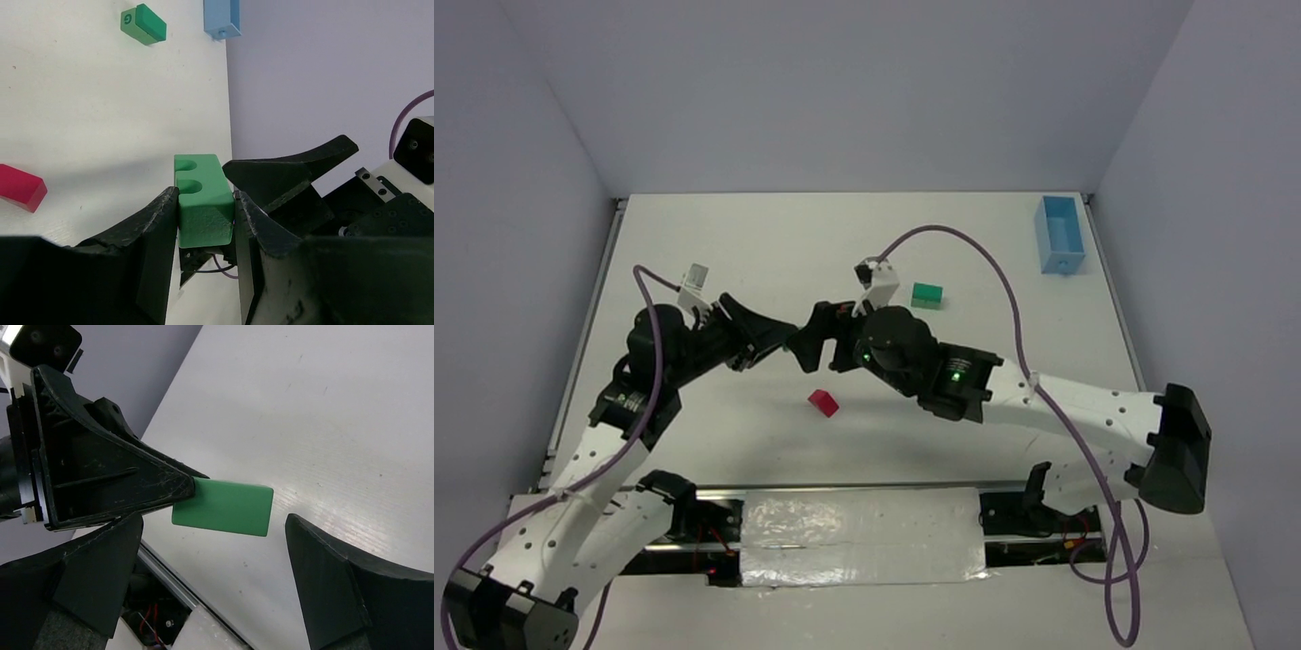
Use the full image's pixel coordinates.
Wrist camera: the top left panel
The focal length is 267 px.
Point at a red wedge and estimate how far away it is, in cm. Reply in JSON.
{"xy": [20, 187], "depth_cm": 26.5}
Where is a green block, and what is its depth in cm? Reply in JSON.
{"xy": [202, 203], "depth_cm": 13.5}
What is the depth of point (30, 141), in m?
0.291
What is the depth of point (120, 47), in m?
0.414
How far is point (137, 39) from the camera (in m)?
0.445
